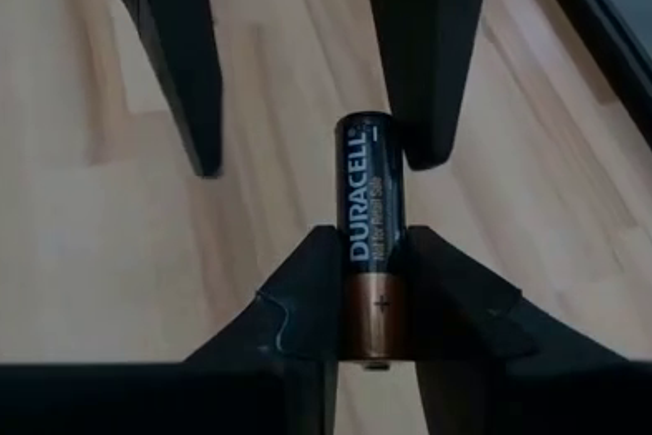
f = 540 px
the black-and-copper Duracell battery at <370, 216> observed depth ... 101 mm
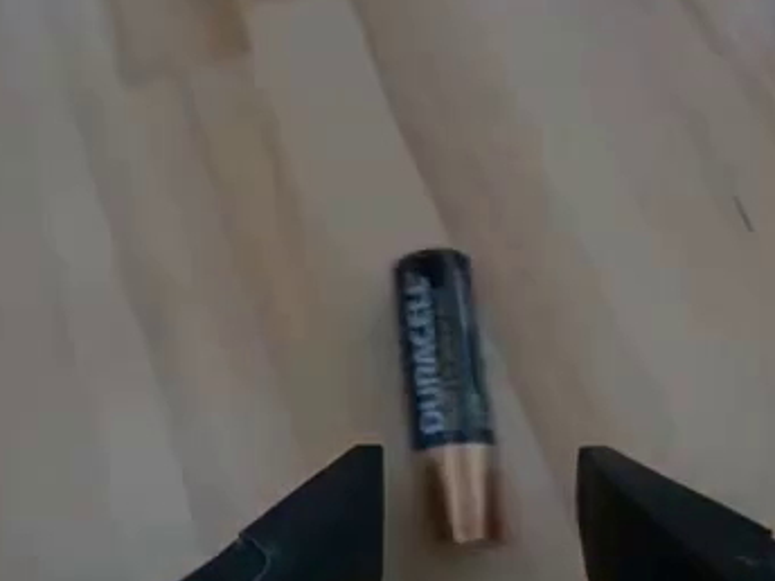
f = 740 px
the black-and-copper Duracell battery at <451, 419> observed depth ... 112 mm
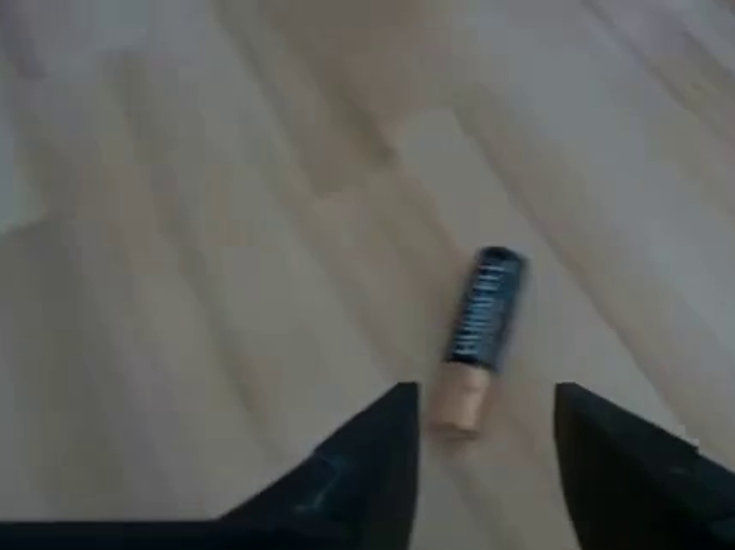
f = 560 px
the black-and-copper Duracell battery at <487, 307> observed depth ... 140 mm
